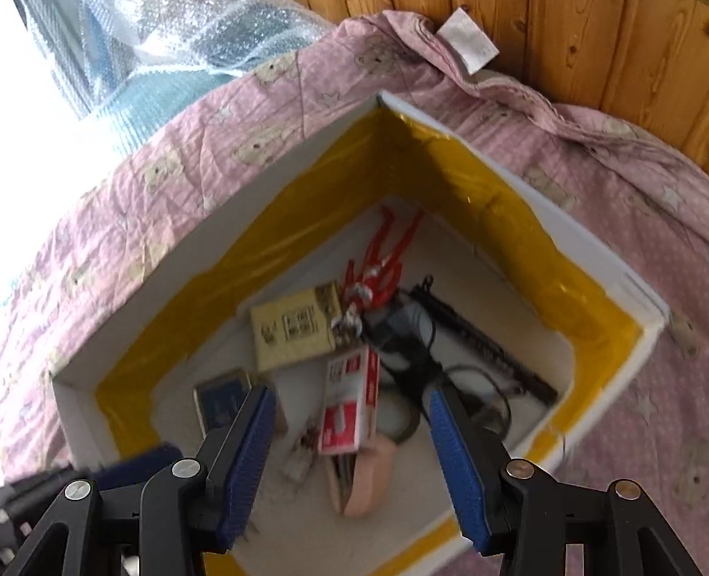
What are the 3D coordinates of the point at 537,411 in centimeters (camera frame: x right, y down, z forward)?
(13.2, 8.8, 24.2)

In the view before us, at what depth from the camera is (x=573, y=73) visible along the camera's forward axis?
0.281 meters

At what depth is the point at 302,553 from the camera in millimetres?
233

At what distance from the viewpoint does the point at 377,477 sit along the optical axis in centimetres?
22.4

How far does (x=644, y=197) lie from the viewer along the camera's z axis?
10.77 inches

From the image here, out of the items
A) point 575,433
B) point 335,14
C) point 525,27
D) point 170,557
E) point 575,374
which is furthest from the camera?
point 335,14

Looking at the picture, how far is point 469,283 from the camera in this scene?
11.47 inches

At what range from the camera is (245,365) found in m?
0.303

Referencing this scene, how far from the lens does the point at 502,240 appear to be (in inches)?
9.68

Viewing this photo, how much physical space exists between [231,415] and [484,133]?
338mm

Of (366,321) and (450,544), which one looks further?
(366,321)

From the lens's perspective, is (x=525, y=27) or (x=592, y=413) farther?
(x=525, y=27)

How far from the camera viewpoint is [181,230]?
37.8 cm

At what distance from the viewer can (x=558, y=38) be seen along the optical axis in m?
0.262

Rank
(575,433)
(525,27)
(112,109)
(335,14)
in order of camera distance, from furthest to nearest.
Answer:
(112,109) → (335,14) → (525,27) → (575,433)

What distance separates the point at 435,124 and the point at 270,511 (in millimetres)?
296

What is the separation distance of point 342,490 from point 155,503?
197mm

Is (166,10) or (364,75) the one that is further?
(166,10)

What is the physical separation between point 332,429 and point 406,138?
0.200 metres

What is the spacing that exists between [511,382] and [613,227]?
0.168 m

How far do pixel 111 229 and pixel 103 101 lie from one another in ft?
1.605

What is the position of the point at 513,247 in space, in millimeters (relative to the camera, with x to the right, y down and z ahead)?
(106, -28, 239)

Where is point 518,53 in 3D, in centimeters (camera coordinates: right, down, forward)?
(17.0, -24.3, 31.3)
